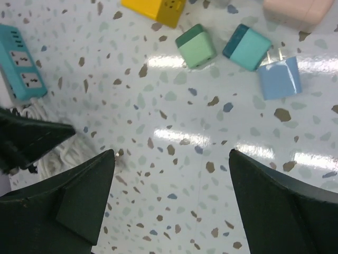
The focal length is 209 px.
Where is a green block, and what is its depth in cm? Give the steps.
Pixel: (196, 46)
Edge pixels: (187, 30), (205, 62)
Apparent size = sqrt((205 - 187)^2 + (62 - 30)^2) = 37 px
True size ≈ 4.7 cm
Distance = focal length * true size / apparent size = 209 * 4.7 / 37 = 26.5 cm
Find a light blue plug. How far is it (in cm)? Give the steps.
Pixel: (280, 76)
Edge pixels: (276, 61), (283, 97)
Apparent size = sqrt((283 - 276)^2 + (97 - 61)^2) = 37 px
True size ≈ 4.2 cm
Distance = focal length * true size / apparent size = 209 * 4.2 / 37 = 23.7 cm
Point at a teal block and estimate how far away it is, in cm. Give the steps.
Pixel: (247, 46)
Edge pixels: (230, 37), (263, 57)
Apparent size = sqrt((263 - 230)^2 + (57 - 37)^2) = 39 px
True size ≈ 4.6 cm
Distance = focal length * true size / apparent size = 209 * 4.6 / 39 = 24.7 cm
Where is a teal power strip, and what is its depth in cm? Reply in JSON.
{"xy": [21, 63], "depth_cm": 43.2}
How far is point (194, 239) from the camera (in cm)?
37.7
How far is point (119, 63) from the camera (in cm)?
35.8
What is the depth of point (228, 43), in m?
0.25
